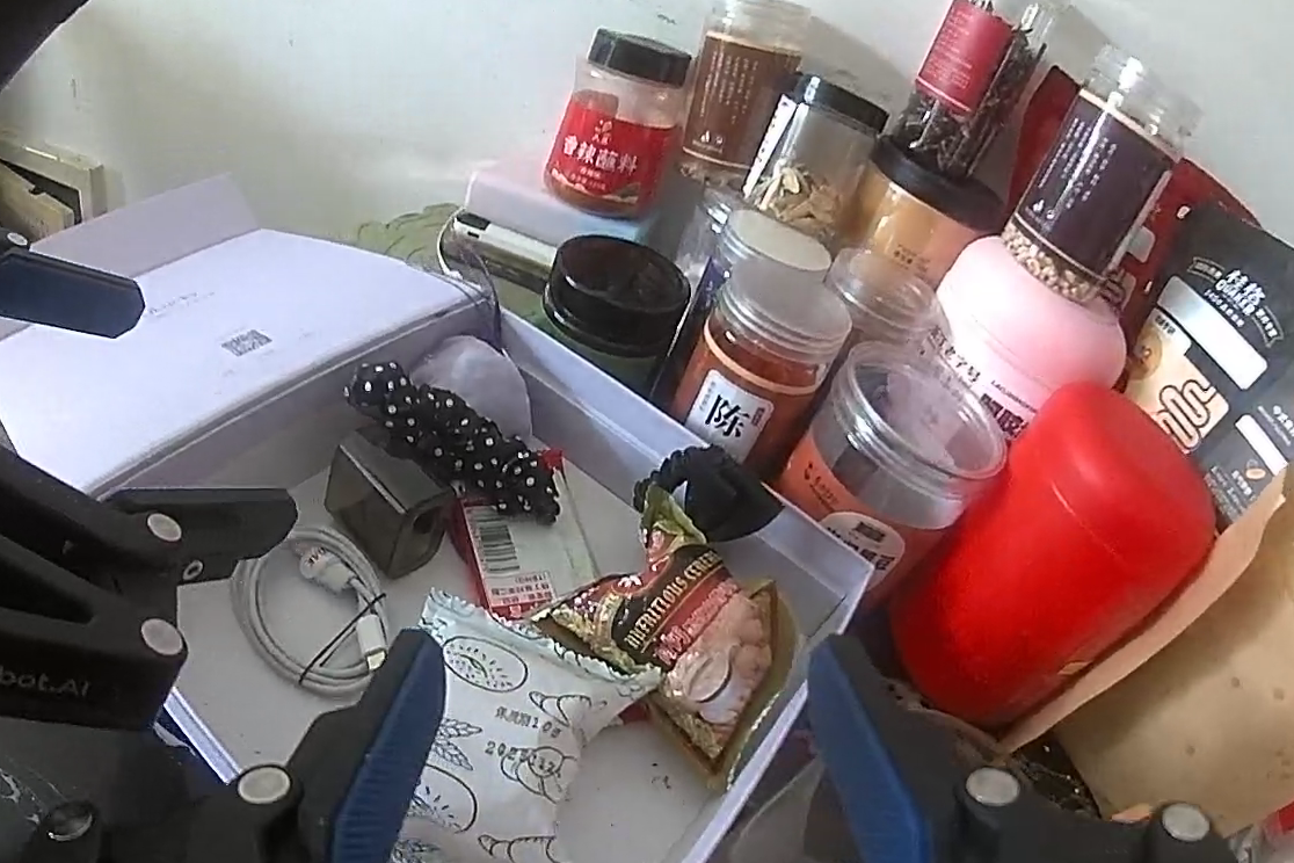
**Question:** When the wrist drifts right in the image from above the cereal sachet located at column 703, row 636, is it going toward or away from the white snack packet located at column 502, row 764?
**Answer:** away from

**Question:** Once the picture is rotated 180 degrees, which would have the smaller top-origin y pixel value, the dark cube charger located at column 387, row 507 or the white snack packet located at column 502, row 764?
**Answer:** the white snack packet

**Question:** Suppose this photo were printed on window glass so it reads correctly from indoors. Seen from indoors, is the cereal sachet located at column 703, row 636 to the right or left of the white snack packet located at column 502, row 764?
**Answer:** right

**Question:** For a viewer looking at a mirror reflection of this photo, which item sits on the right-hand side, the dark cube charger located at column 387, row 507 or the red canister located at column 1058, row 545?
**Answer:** the dark cube charger

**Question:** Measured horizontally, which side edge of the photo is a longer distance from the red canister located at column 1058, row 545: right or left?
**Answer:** left

